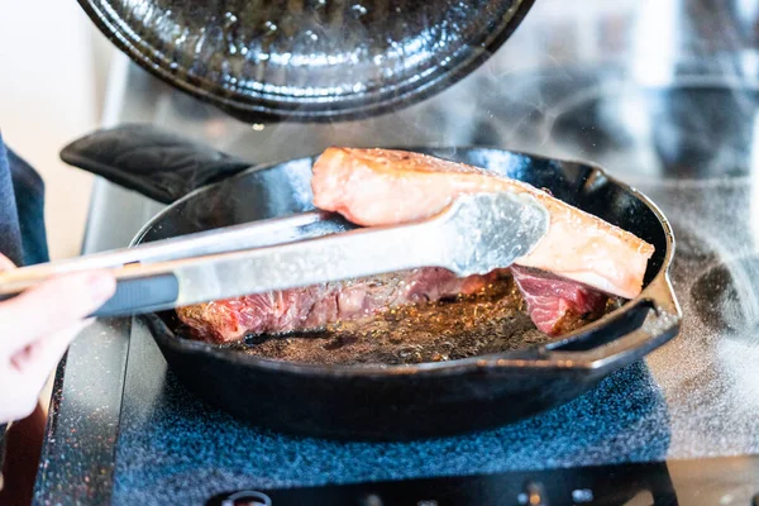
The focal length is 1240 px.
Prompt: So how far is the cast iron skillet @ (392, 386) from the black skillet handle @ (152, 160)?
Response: About 31.4 cm.

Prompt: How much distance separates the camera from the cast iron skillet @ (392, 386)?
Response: About 61.8 cm.

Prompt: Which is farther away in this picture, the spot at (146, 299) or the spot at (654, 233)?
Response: The spot at (654, 233).

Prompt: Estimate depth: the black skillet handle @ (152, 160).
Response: About 85.3 cm.

